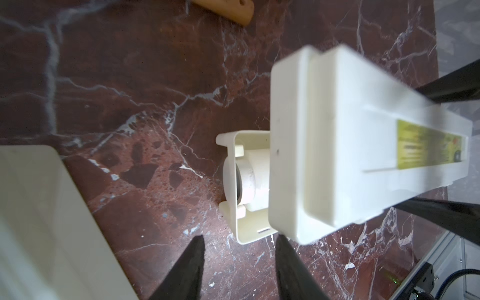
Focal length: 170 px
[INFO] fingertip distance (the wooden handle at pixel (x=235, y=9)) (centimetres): 20
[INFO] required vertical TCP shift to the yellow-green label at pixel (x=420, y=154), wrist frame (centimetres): 3 up
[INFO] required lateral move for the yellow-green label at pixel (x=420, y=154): right
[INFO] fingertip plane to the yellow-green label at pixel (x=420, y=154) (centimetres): 4
